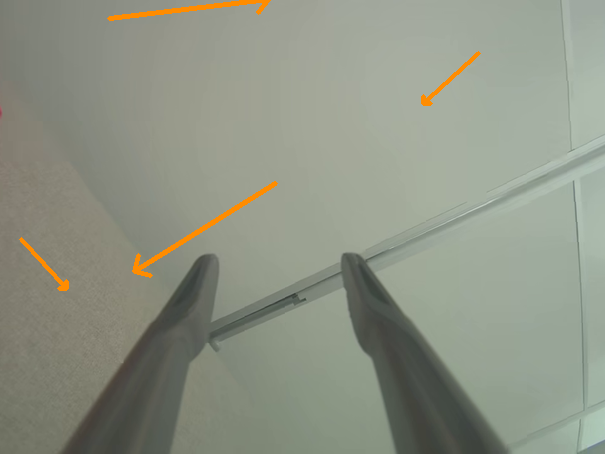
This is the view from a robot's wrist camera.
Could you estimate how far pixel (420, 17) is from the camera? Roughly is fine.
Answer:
607mm
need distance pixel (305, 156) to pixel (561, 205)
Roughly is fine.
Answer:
706mm
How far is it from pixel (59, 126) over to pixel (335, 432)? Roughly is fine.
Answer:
1132mm
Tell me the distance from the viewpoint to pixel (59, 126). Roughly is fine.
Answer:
546mm
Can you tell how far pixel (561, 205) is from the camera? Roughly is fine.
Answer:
839mm
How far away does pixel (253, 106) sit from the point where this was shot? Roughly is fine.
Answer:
607mm
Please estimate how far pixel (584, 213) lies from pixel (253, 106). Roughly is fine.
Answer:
917mm
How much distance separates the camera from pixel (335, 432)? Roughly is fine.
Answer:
1003mm
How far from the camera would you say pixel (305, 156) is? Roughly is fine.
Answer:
663mm
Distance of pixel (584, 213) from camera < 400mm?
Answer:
no
